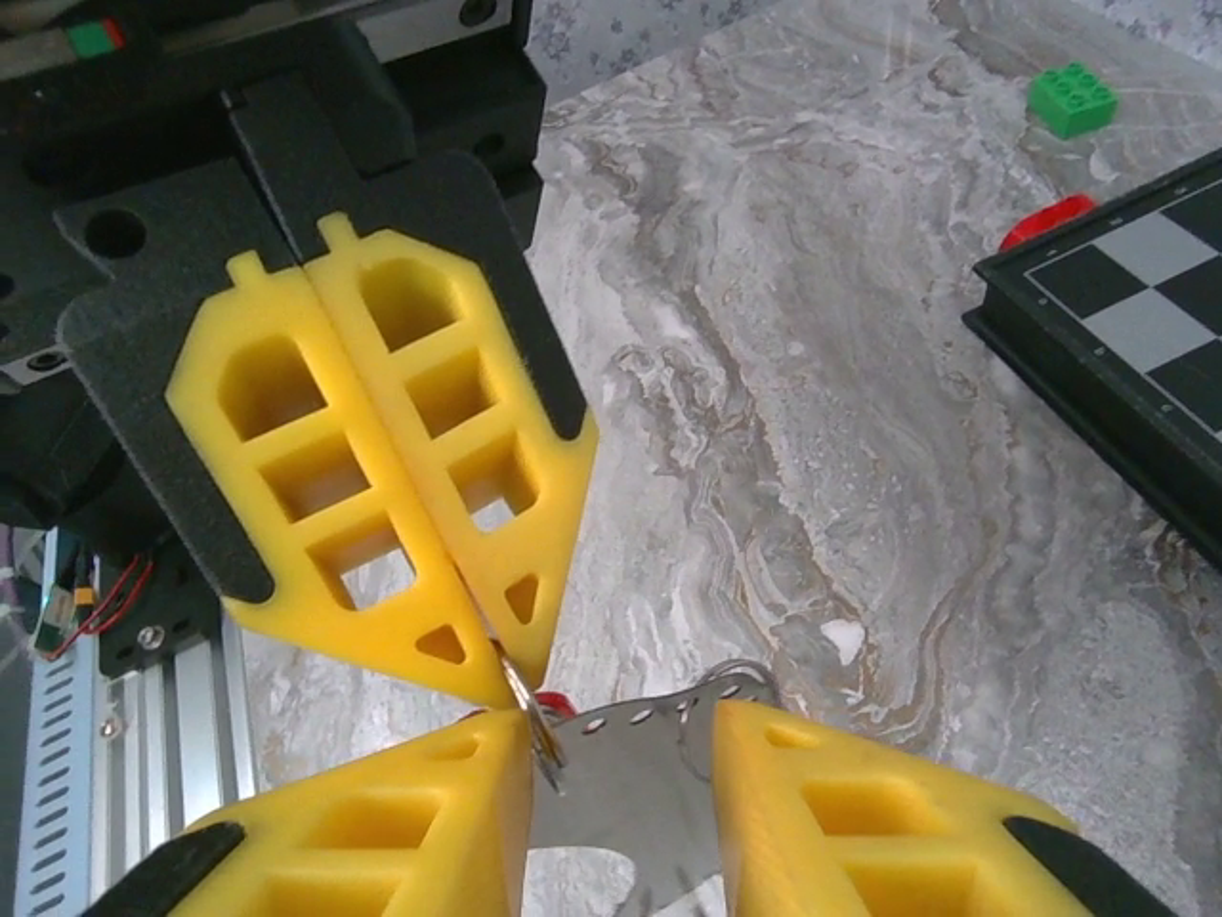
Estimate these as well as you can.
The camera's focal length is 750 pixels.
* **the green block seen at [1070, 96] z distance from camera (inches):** 19.0
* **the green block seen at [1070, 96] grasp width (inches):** 2.0
